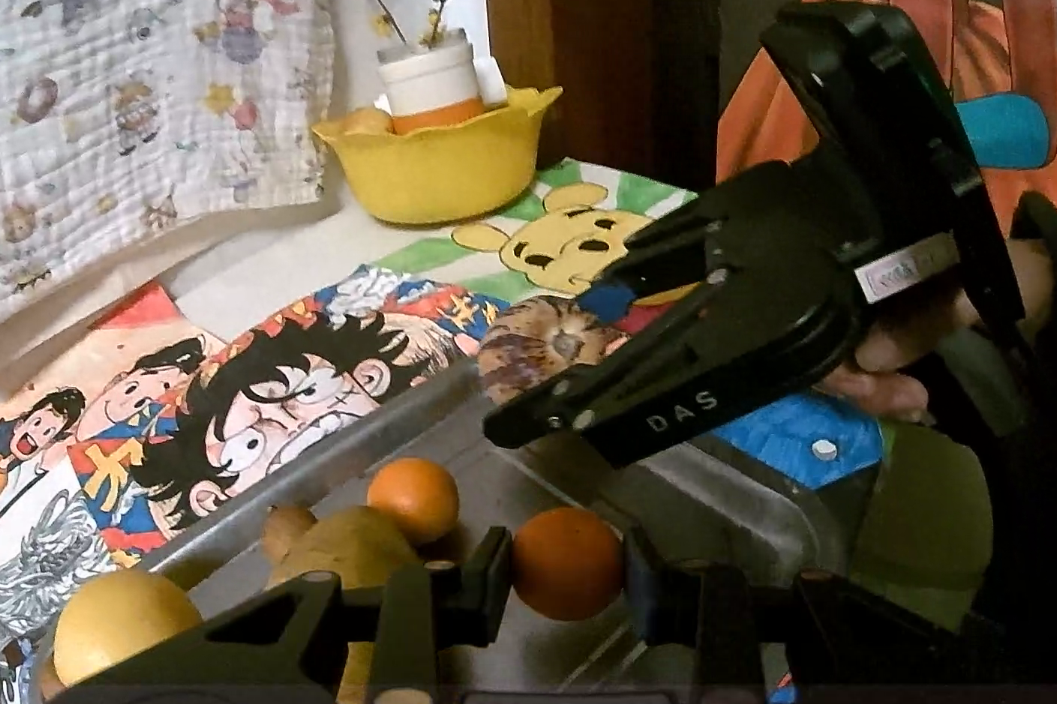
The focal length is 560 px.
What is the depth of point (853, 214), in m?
0.14
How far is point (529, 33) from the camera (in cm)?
46.9
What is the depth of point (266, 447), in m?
0.26
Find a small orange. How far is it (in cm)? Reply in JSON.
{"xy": [567, 564], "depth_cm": 13.9}
